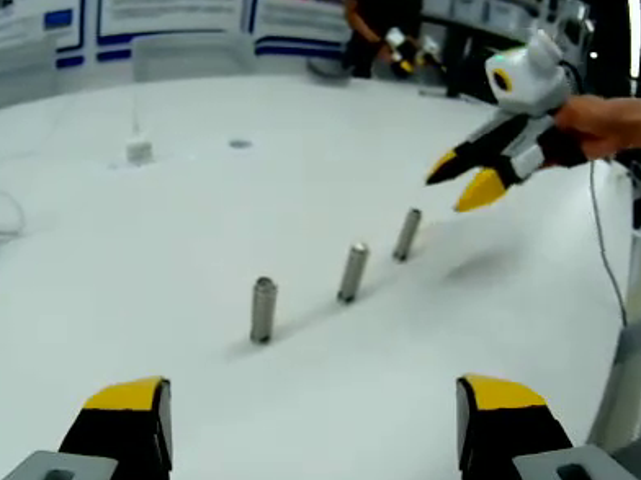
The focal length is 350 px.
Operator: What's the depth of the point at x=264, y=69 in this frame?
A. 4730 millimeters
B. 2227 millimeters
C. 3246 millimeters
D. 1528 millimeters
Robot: B. 2227 millimeters
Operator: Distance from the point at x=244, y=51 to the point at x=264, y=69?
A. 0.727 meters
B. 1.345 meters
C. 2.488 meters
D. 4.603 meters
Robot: B. 1.345 meters
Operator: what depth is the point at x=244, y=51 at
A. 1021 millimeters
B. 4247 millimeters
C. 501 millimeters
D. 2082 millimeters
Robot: A. 1021 millimeters
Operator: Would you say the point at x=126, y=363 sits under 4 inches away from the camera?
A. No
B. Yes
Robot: A. No
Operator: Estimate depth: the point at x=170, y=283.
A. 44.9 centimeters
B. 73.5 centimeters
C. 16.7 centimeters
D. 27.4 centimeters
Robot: D. 27.4 centimeters
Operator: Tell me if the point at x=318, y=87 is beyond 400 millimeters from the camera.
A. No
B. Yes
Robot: B. Yes
